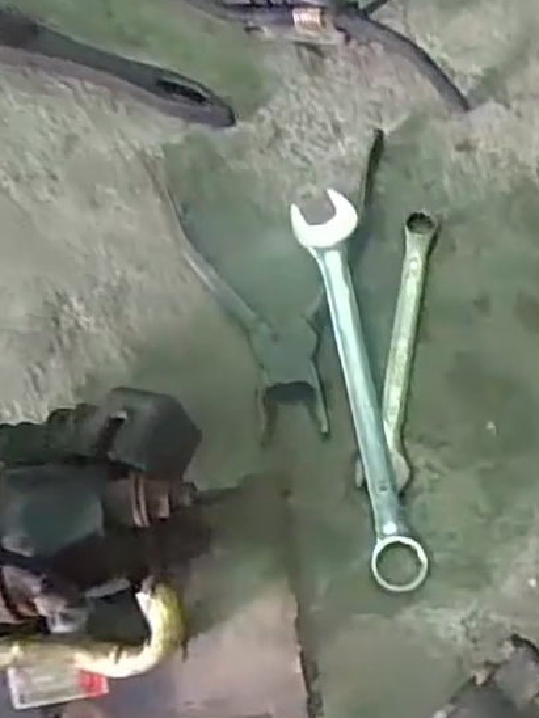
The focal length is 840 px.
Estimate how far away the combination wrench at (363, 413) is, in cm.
45.7
